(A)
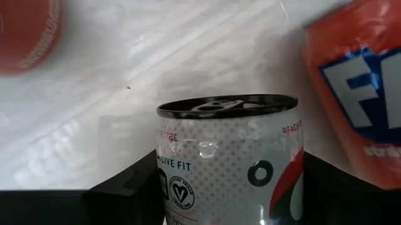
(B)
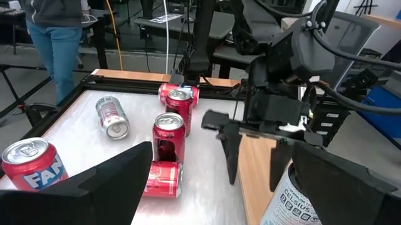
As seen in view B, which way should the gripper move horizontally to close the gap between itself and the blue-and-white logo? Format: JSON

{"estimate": "left"}

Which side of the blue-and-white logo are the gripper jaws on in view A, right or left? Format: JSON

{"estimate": "left"}

